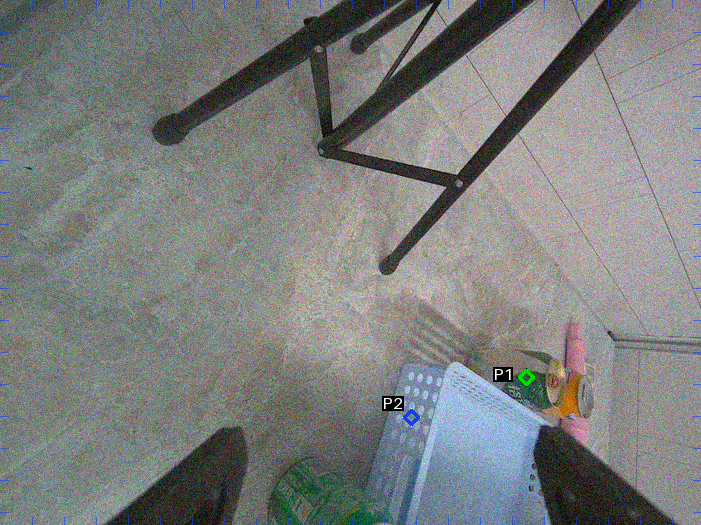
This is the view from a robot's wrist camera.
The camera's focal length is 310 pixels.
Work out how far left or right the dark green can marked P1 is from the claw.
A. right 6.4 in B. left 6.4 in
A. right 6.4 in

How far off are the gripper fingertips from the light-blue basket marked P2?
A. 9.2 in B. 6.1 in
A. 9.2 in

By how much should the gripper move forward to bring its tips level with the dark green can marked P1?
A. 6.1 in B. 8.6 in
B. 8.6 in

